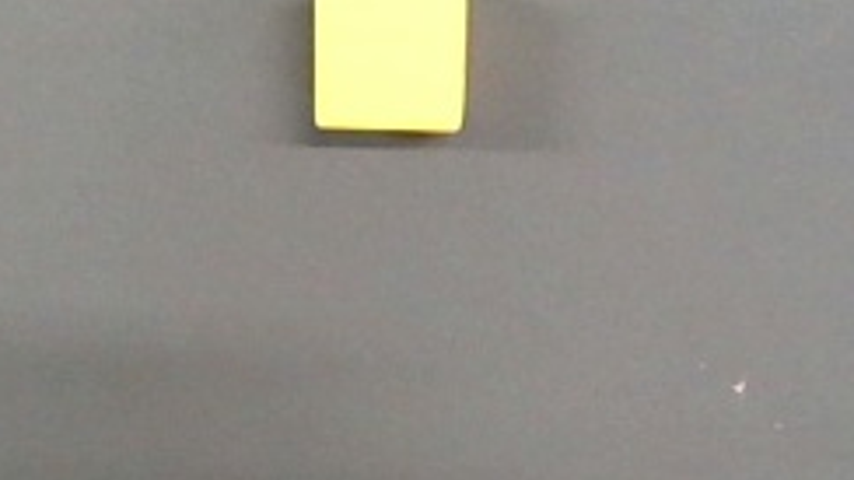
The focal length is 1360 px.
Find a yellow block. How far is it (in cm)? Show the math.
Location: (390, 29)
Endpoints: (316, 54), (467, 54)
Apparent size = 467 − 316 = 151 px
Real size ≈ 5.1 cm
Depth = focal length × real size / apparent size = 1360 × 5.1 / 151 = 45.9 cm
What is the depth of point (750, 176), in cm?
49.8
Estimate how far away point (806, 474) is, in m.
0.527
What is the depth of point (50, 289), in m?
0.521
